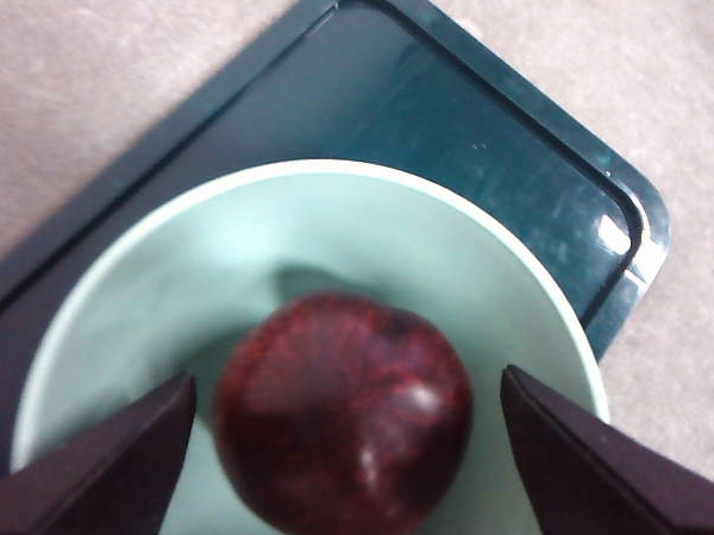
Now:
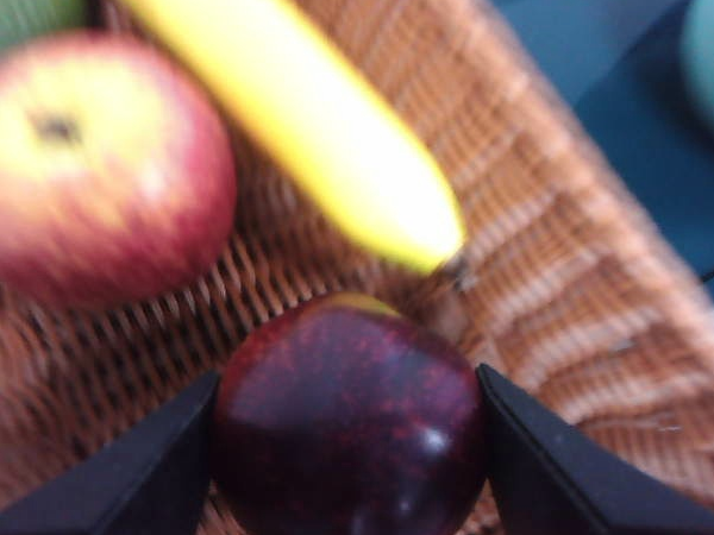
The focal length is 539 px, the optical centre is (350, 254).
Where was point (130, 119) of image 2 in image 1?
out of view
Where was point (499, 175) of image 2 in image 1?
out of view
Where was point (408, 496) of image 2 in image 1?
moved
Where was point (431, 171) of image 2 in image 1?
out of view
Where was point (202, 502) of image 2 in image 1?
on the gripper
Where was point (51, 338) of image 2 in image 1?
out of view
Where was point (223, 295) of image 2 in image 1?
out of view
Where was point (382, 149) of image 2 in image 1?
out of view
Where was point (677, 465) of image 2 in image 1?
out of view
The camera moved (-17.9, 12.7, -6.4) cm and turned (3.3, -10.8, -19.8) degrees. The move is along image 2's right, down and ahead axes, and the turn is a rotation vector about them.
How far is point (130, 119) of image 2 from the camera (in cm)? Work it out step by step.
Match in image 1: out of view, so can't triangulate
Depth ≈ 12.4 cm
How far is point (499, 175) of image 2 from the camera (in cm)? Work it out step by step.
Match in image 1: out of view, so can't triangulate
Depth ≈ 15.9 cm
